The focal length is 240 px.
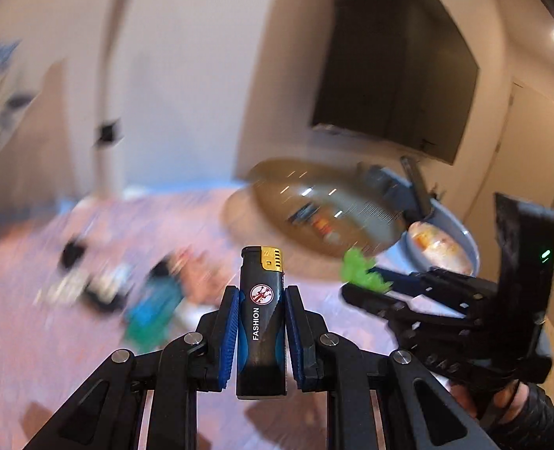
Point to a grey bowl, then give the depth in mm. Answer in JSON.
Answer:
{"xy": [459, 236], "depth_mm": 482}

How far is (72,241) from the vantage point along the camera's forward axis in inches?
9.18

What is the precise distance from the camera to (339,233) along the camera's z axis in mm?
424

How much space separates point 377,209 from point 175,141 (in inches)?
16.19

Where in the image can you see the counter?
(47, 342)

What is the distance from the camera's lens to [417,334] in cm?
12.2

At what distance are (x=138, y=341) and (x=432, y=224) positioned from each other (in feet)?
2.085

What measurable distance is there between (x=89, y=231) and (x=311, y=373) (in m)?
0.332

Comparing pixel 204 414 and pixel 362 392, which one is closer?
pixel 362 392

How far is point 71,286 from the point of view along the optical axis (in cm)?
20.2

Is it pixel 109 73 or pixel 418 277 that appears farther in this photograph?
pixel 109 73

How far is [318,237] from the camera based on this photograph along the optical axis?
394 millimetres

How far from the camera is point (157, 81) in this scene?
310mm

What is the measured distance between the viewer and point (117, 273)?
24.1cm

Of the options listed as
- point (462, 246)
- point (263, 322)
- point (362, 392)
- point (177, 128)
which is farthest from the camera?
point (462, 246)

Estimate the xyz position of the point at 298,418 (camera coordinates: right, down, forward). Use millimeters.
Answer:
(23, 174, 166)

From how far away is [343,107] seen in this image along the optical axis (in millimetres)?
418

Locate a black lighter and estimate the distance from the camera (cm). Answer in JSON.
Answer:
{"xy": [262, 322], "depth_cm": 9.8}

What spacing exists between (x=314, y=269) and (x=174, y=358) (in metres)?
0.285

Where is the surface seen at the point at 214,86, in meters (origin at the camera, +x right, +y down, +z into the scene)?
(-0.106, -0.248, 0.370)
